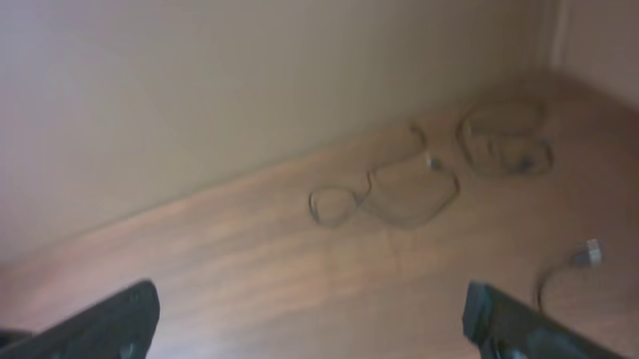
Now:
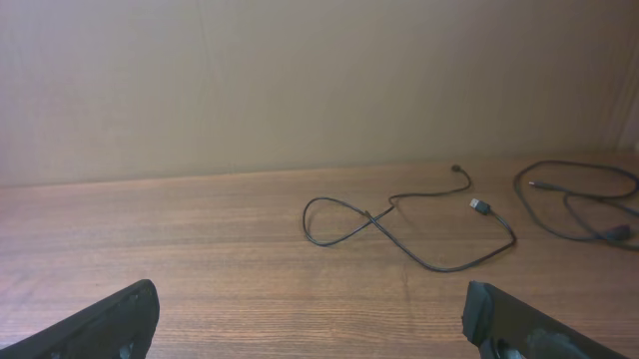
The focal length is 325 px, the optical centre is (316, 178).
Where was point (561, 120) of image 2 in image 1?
[488, 63]
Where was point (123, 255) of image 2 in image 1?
[193, 273]
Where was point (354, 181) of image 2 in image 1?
[338, 161]
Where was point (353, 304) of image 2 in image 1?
[362, 266]
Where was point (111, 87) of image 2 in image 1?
[116, 141]
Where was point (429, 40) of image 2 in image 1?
[368, 32]
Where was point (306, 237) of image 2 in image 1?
[316, 223]
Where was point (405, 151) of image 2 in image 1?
[371, 120]
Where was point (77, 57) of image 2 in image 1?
[79, 127]
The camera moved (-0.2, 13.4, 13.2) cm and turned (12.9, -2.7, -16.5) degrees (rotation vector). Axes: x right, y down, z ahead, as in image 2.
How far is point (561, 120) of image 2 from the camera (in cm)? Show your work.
In image 1: (488, 63)
Lens distortion: small
Corrected for the turn = (488, 63) rotated by (-12.9, 2.7, 16.5) degrees = (517, 192)
Disparity in y = 192 − 120 = 72 px
Pixels from centre = 192 − 178 = 14 px
Depth = (focal length × move down − pixels from centre × move ahead) / disparity = (325 × 13.4 − 14 × 13.2) / 72 = (4355 − 184.8) / 72 = 4170.2 / 72 = 57.9 cm
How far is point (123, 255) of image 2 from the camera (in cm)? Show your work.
In image 1: (193, 273)
Lens distortion: small
Corrected for the turn = (193, 273) rotated by (-12.9, 2.7, 16.5) degrees = (167, 315)
Disparity in y = 315 − 255 = 60 px
Pixels from centre = 315 − 178 = 137 px
Depth = (focal length × move down − pixels from centre × move ahead) / disparity = (325 × 13.4 − 137 × 13.2) / 60 = (4355 − 1808.4) / 60 = 2546.6 / 60 = 42.4 cm
